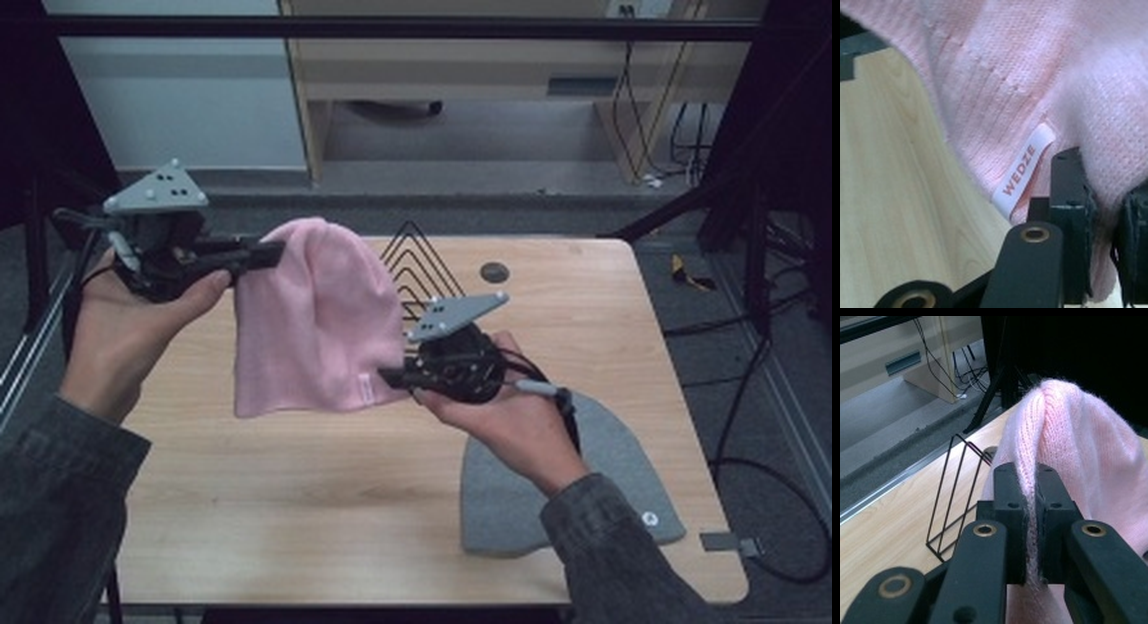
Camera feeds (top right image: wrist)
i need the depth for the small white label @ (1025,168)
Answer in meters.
0.138 meters

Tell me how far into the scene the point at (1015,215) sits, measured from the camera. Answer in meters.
0.144 meters

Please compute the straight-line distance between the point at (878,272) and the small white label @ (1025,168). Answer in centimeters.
21.8 centimeters

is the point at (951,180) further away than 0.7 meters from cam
No

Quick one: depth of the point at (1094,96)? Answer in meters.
0.091 meters

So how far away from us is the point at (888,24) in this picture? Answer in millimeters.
148 millimeters

